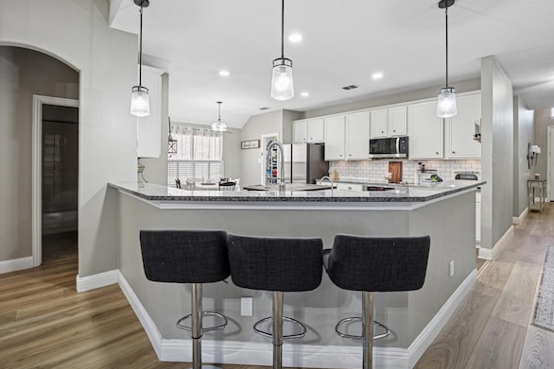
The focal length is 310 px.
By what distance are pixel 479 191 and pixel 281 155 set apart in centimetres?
331

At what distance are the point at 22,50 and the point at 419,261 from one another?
166 inches

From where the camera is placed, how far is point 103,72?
9.79 ft

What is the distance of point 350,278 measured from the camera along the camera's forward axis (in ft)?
4.43

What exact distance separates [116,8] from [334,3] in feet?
6.24

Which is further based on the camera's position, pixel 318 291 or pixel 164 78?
pixel 164 78

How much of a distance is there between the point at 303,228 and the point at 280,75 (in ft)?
3.19

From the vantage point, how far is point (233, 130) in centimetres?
870

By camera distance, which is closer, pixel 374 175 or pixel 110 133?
pixel 110 133

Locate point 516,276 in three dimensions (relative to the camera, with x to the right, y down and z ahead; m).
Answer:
(2.56, 0.99, 3.31)

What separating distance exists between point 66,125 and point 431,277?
524 cm

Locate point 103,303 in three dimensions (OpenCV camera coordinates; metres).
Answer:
(-1.48, 1.02, 2.67)

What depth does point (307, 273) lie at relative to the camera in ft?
4.45

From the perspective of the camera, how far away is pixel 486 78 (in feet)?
12.6

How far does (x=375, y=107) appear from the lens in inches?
233

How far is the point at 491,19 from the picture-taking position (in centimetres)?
287

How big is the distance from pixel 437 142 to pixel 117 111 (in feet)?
14.9

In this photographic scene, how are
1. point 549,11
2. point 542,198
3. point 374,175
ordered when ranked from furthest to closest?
point 542,198, point 374,175, point 549,11

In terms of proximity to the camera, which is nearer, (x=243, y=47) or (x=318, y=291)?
(x=318, y=291)

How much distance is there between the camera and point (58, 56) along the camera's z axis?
2.74 m

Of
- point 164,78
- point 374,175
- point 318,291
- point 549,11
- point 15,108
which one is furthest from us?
point 374,175

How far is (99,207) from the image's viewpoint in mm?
3005

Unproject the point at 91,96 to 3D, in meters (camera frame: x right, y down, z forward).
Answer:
(-1.75, -0.83, 2.91)
